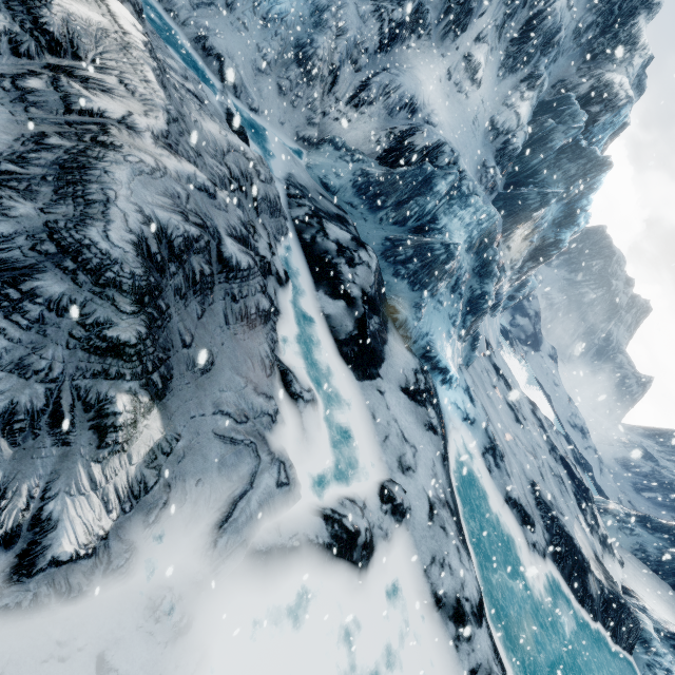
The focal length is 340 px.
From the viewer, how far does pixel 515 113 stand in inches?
997

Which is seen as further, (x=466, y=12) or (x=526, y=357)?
(x=526, y=357)

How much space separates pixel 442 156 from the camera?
51.5 ft

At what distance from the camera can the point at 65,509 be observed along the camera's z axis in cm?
328

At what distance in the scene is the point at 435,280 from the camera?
14570mm

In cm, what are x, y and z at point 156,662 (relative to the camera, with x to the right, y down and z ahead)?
(-187, 337, 350)

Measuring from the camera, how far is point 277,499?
17.9 ft

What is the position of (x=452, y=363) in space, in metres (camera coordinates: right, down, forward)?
(5.61, 1.26, 16.41)

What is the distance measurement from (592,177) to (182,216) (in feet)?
113

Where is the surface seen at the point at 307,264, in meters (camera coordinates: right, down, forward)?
(-0.90, -2.20, 10.12)

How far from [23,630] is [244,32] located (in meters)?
16.7

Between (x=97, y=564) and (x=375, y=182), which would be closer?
(x=97, y=564)

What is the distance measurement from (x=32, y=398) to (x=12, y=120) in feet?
11.4

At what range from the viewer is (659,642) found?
62.2ft

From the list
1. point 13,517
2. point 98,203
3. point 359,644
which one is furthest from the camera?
point 359,644

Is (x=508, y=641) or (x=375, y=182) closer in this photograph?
(x=508, y=641)

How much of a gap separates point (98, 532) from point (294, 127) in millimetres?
15583

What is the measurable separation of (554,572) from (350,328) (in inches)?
599

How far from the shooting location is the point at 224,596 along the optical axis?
439cm

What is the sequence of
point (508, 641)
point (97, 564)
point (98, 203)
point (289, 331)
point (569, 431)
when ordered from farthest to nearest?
point (569, 431)
point (508, 641)
point (289, 331)
point (98, 203)
point (97, 564)

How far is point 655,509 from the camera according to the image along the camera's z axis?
5934 centimetres

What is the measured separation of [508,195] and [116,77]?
2841 cm

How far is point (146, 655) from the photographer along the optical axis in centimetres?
346
